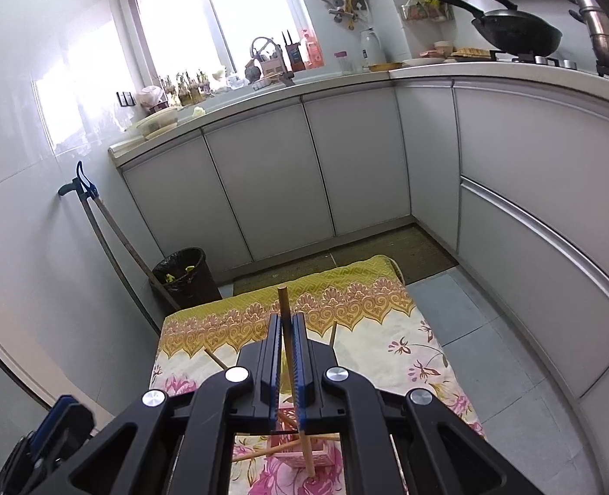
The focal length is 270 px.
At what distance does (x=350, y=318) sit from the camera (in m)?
0.534

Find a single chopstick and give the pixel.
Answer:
(292, 360)

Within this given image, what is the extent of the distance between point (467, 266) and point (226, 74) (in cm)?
161.3

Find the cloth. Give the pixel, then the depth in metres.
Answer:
(422, 347), 0.430 metres

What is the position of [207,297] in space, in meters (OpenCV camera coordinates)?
(-0.377, 0.195, 0.982)

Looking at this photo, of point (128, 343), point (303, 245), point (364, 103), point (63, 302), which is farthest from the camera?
point (303, 245)

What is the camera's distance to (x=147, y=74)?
3.968 ft

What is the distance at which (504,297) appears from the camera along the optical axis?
0.675m

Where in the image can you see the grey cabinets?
[313,169]

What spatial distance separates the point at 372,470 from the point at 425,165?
43.72 inches

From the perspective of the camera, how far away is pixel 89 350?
19.84 inches

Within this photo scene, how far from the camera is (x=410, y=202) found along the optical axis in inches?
48.38

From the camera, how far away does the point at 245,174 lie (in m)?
1.028

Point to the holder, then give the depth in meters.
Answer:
[322,455], 0.262 meters

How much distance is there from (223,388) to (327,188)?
3.615 feet

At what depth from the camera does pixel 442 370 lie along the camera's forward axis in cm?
38.1

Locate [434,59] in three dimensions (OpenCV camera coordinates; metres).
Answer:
(0.636, -0.898, 0.935)

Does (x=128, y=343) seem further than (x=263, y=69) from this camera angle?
No

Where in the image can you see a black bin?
[185,274]

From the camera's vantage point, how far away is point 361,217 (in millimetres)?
1225

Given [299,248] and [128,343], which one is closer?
[128,343]

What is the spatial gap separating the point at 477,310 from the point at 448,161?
53.0cm
